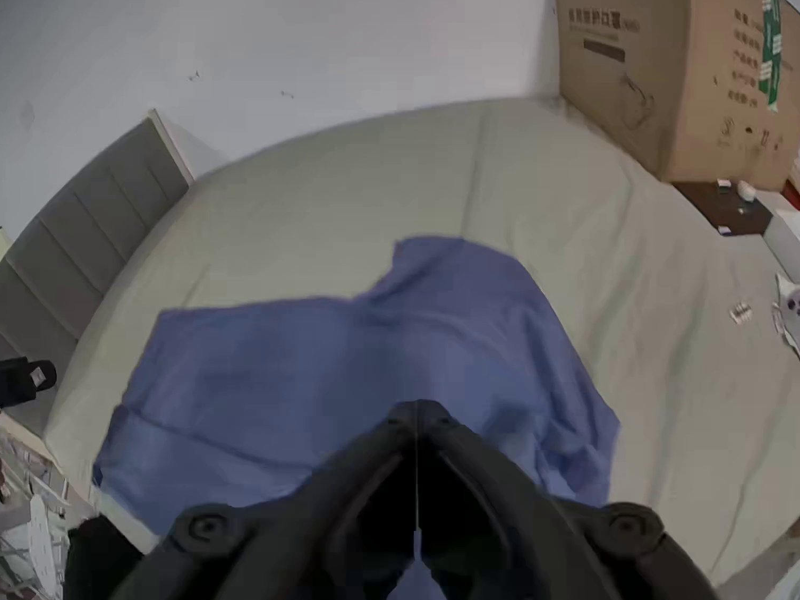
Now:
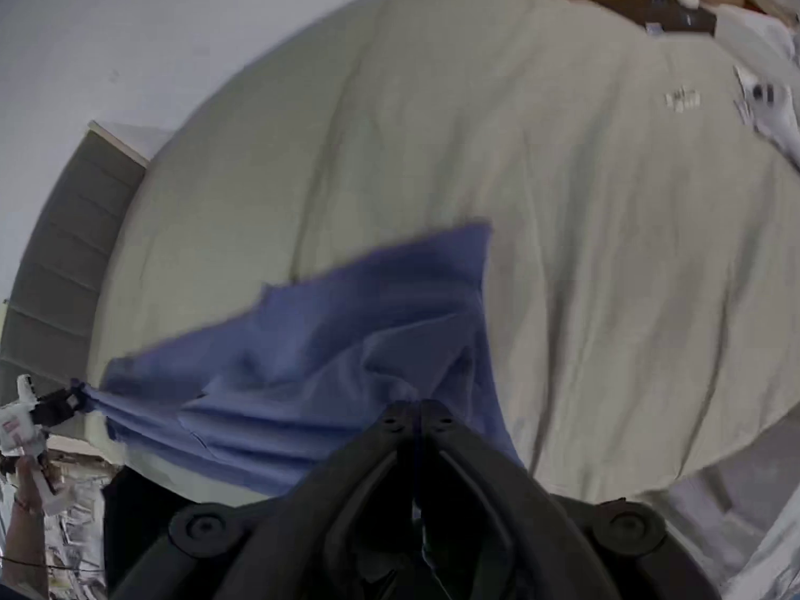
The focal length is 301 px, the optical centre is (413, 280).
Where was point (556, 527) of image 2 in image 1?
on the gripper
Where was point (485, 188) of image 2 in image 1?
[627, 408]
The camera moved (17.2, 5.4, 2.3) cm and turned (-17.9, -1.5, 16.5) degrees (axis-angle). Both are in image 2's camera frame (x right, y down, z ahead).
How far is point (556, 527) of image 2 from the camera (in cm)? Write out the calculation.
Match in image 1: it moves with the camera, so can't triangulate
Estimated depth ≈ 4.1 cm
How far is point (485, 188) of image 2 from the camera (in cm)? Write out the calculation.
Match in image 1: (627, 408)
Lens distortion: too large to triangulate
Estimated depth ≈ 21.1 cm
